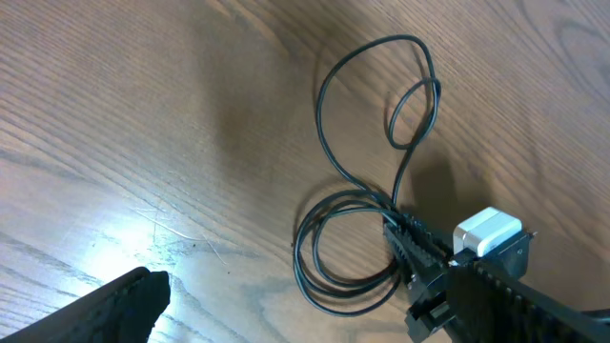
Q1. What is the Euclidean distance between pixel (477, 211) and pixel (551, 294)?
[1] 172 mm
[2] 332 mm
A1. 1

Q2. please estimate depth for pixel (214, 234)
[1] 274 mm
[2] 466 mm
[3] 793 mm
A2. 1

Q3. How far is pixel (512, 227) from me, looking through this camera?
[1] 205 mm
[2] 397 mm
[3] 105 mm
A3. 1

Q4. How much farther than pixel (178, 181) is pixel (551, 294) from the camera?
[1] 140 mm
[2] 300 mm
A4. 1

Q5. Find which of pixel (477, 211) and pixel (116, 66) lies farther from the camera.
[1] pixel (116, 66)
[2] pixel (477, 211)
A5. 2

Q6. depth of pixel (586, 146)
[1] 109 mm
[2] 425 mm
[3] 172 mm
[4] 270 mm
A6. 2

Q7. Work out how far pixel (586, 146) is from pixel (512, 227).
[1] 570 mm
[2] 341 mm
A7. 2

